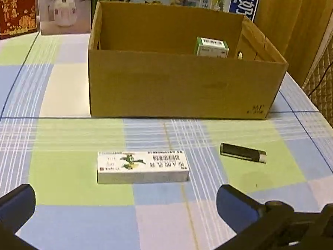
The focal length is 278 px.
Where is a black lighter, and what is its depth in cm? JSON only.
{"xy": [242, 152], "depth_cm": 41.8}
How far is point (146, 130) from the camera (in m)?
0.459
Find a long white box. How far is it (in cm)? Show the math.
Position in the image: (143, 167)
Opposite edges: (96, 168), (188, 166)
Apparent size = √((188 − 96)² + (168 − 166)²) = 92 px
Real size ≈ 12.5 cm
Distance = focal length × real size / apparent size = 278 × 12.5 / 92 = 37.8 cm
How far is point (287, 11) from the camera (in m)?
0.836
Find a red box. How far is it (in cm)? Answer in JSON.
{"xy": [16, 6], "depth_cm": 61.7}
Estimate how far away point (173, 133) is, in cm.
45.6
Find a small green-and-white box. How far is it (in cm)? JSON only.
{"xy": [212, 47], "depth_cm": 44.8}
